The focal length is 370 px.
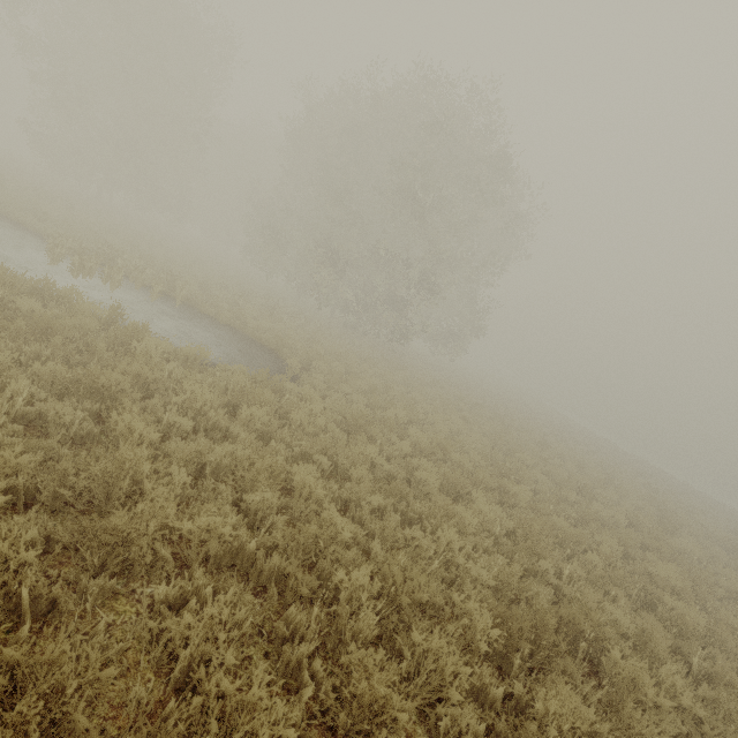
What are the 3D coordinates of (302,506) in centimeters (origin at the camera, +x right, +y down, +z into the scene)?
(-96, 200, 534)

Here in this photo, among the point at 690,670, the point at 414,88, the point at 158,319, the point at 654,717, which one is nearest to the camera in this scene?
the point at 654,717

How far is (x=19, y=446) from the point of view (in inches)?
137

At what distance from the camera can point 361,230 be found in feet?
83.5

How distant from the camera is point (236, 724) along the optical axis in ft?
8.36

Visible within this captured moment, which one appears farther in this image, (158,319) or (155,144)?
(155,144)

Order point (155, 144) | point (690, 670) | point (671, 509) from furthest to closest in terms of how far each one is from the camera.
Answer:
point (155, 144), point (671, 509), point (690, 670)

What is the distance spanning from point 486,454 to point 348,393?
15.1 feet

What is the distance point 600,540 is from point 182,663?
931 centimetres

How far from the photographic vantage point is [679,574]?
8.89 metres

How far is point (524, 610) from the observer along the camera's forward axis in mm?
4816

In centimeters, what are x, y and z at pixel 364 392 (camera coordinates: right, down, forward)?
(-14, 80, 1252)

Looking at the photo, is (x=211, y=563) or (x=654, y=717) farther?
(x=654, y=717)

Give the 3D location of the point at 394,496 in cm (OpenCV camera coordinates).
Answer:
(44, 216, 625)

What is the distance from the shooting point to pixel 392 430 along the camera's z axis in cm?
979

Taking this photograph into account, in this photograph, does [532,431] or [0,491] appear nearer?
[0,491]

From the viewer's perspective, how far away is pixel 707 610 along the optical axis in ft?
27.7

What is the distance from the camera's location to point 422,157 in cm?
2059

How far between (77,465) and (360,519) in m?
3.67

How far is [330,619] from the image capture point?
3.94 m
